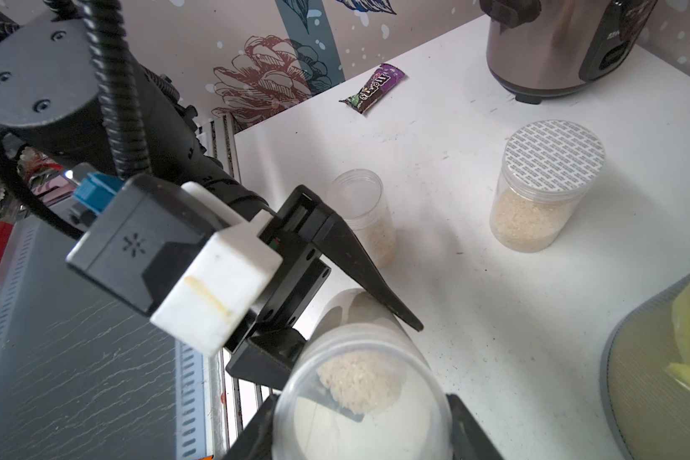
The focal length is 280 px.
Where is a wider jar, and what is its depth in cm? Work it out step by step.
Location: (553, 159)
Edge pixels: (502, 160), (576, 206)
Size in pixels = √((576 - 502)² + (206 - 160)²) = 87 px
True size ≈ 8.2 cm
Distance = focal length × true size / size in pixels = 280 × 8.2 / 87 = 26.4 cm
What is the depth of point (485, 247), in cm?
37.2
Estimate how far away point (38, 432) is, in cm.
39.9
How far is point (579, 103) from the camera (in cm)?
43.6
